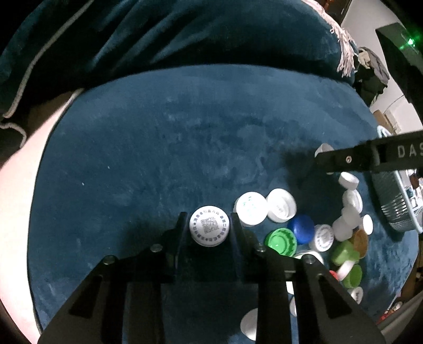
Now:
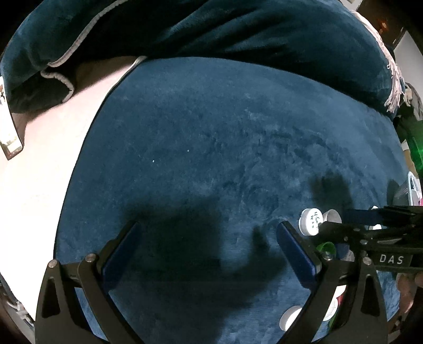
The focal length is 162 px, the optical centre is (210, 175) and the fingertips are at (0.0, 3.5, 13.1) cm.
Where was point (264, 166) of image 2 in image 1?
[182, 163]
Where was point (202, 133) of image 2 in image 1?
[121, 147]
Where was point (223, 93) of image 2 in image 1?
[143, 103]
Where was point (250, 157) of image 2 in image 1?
[166, 158]
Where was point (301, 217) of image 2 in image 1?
[235, 207]
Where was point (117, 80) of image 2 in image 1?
[57, 118]
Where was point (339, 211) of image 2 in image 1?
[290, 188]
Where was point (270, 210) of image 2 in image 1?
[192, 207]
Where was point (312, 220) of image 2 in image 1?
[247, 207]
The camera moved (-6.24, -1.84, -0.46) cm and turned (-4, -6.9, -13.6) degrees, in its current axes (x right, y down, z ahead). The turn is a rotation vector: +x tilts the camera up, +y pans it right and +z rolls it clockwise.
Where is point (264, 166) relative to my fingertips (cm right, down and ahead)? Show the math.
In image 1: (182, 163)
Lens distortion: small
With the camera's turn undone = (182, 163) rotated by (4, 6.9, 13.6) degrees = (206, 148)
Shift in x = 206 - 264 = -58 px
Pixels from centre = 206 - 210 = -4 px
Depth = (focal length · move right - pixels from centre · move ahead) / shift = (162 · (-6.24) - (-4) · (-0.46)) / (-58) = (-1010.88 - 1.84) / (-58) = -1012.72 / (-58) = 17.5 cm
Right of the camera ≈ 6.1 cm
Down from the camera ≈ -0.9 cm
Offset = (right, down, depth) - fingertips = (6.1, -0.9, 17.5) - (0.0, 3.5, 13.1) = (6.1, -4.4, 4.4) cm
Is that point where the fingertips would close? no
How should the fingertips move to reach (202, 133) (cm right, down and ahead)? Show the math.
In image 1: (121, 147)
Lens distortion: too large to triangulate
Depth ≈ 17.5 cm
Right of the camera = (x - centre x) · depth / focal length = (202 - 210) · 17.5 / 162 = -0.9 cm
Down from the camera = (y - centre y) · depth / focal length = (133 - 175) · 17.5 / 162 = -4.5 cm
Offset = (right, down, depth) - fingertips = (-0.9, -4.5, 17.5) - (0.0, 3.5, 13.1) = (-0.9, -8.0, 4.4) cm
Is that point where the fingertips would close? no
